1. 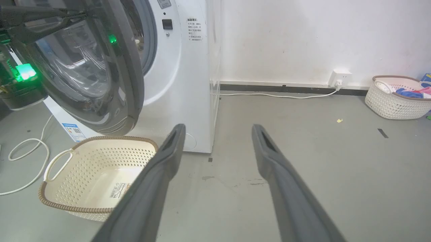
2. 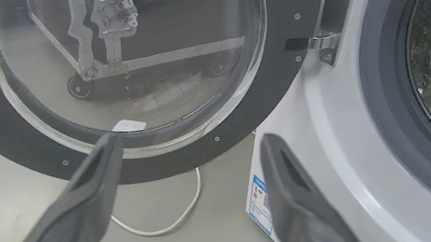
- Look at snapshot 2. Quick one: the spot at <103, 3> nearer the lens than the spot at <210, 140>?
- yes
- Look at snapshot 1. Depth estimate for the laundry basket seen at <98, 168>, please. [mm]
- 606 millimetres
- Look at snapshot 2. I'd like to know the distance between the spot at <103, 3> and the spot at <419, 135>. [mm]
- 404 millimetres
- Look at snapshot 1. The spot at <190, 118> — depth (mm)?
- 548 millimetres
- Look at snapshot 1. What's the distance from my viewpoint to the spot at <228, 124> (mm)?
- 839 millimetres
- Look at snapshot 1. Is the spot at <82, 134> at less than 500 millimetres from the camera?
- no
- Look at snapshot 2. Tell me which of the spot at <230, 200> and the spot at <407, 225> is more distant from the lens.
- the spot at <230, 200>
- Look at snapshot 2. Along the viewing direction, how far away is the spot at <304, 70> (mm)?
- 517 millimetres
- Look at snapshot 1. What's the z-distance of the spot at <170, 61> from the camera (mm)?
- 444 millimetres
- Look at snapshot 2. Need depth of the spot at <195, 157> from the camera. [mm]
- 473 millimetres
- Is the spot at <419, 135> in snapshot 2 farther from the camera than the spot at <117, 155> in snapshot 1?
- no
